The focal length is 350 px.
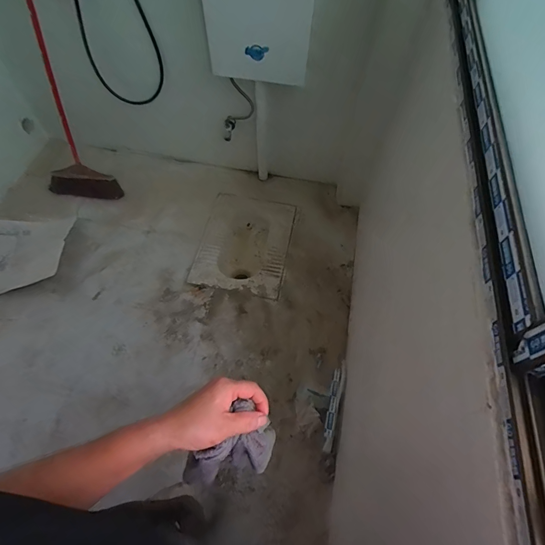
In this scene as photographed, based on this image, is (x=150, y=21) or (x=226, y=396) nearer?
(x=226, y=396)

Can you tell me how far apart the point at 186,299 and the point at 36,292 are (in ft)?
2.097

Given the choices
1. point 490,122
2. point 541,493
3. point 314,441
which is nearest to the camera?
point 541,493

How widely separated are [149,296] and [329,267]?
799mm

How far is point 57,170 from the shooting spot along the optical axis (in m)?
1.643

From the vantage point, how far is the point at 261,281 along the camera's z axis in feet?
5.001

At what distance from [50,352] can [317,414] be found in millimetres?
1011

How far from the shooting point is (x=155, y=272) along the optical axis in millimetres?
1550

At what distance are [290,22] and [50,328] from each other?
151.8 centimetres

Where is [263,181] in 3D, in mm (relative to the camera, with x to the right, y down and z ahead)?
(-49, -474, 1806)

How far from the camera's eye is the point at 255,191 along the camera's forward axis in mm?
1772

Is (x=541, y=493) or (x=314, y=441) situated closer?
(x=541, y=493)

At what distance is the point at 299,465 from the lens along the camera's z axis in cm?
117.6

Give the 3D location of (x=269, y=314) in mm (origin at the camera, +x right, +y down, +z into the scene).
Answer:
(-11, 175, 1441)

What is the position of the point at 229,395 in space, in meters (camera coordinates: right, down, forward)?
(-0.049, 0.138, 0.389)

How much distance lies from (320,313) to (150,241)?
2.706 ft

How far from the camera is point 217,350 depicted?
1368mm

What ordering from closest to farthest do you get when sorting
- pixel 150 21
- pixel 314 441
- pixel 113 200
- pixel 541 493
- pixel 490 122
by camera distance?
pixel 541 493 < pixel 490 122 < pixel 314 441 < pixel 150 21 < pixel 113 200

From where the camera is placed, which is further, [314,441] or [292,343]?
[292,343]

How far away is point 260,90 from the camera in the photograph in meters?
1.441

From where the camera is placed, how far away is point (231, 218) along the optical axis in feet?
5.654

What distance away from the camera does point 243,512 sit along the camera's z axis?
1.079 metres

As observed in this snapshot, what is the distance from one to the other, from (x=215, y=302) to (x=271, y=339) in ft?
0.932
